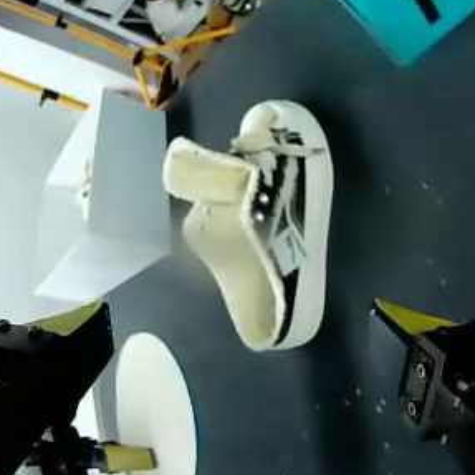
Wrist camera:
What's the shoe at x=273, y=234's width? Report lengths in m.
0.138 meters
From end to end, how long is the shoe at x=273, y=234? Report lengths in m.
0.203 meters
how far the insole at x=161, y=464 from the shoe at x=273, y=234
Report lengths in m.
0.225 meters
